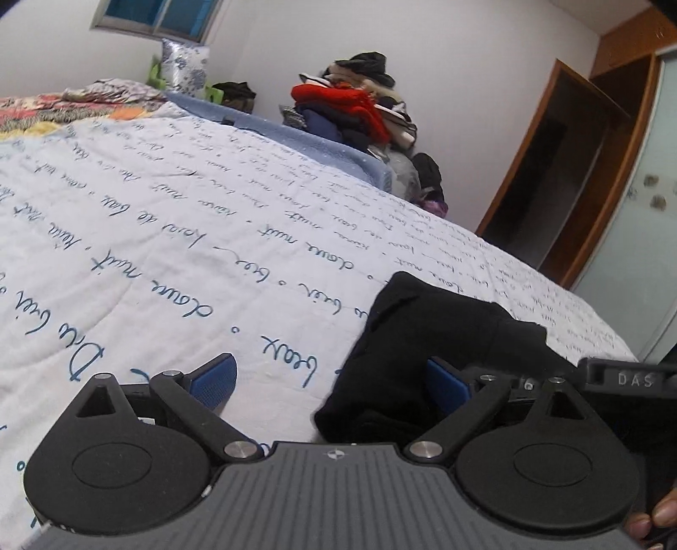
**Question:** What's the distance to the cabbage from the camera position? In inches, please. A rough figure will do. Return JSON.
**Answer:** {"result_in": null}

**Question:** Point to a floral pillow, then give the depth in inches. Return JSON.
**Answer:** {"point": [186, 64], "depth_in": 66}

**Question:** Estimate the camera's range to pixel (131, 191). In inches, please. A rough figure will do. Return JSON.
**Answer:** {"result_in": 10}

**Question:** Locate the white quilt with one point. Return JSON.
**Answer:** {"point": [169, 262]}

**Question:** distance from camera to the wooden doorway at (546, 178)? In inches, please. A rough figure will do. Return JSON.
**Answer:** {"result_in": 112}

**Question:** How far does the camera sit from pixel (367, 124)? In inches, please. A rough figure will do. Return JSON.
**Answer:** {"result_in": 72}

